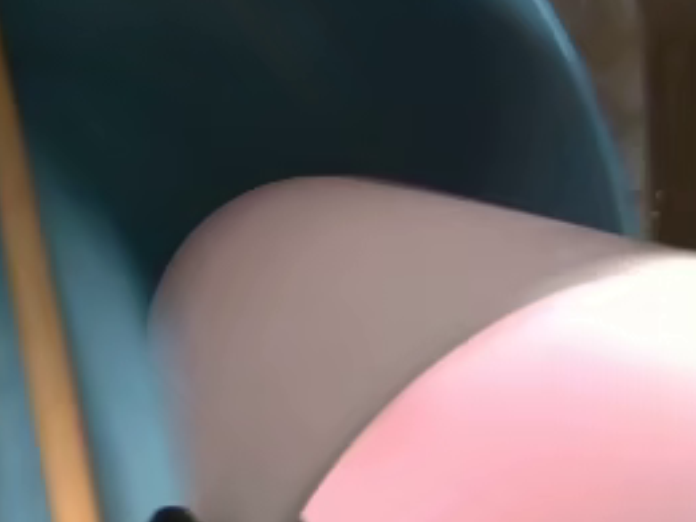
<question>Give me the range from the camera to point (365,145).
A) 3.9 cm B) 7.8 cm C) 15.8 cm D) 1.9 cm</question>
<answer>C</answer>
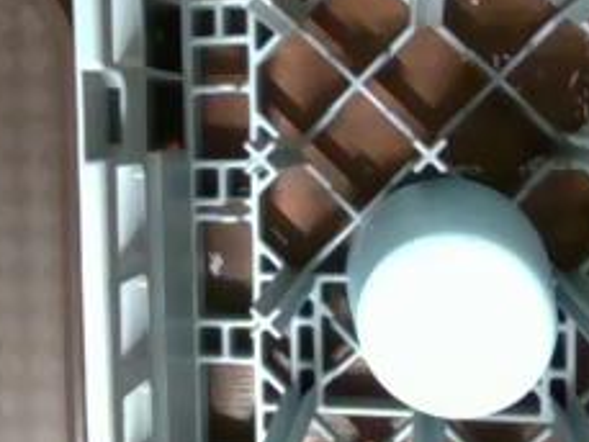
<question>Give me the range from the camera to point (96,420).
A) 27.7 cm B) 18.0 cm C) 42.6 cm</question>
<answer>A</answer>
